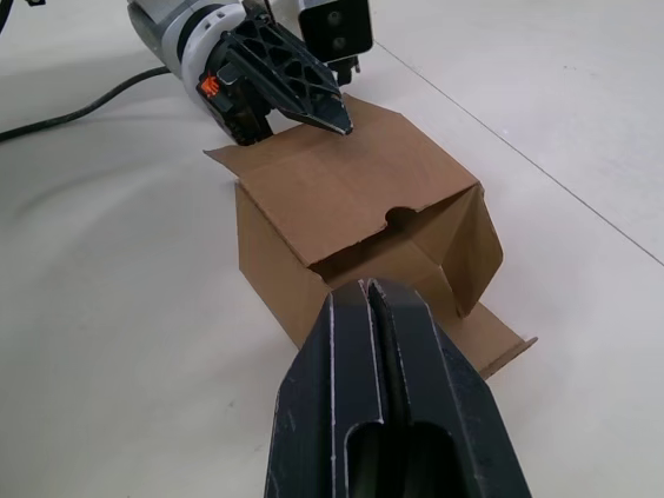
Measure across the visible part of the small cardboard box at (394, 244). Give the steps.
True size ≈ 12.7 cm
Edge pixels: (255, 289), (488, 214)
Size in pixels = √((488 - 255)² + (289 - 214)²) = 245 px
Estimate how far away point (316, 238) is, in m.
0.194
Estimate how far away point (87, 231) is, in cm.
29.0
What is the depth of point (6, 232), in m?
0.287
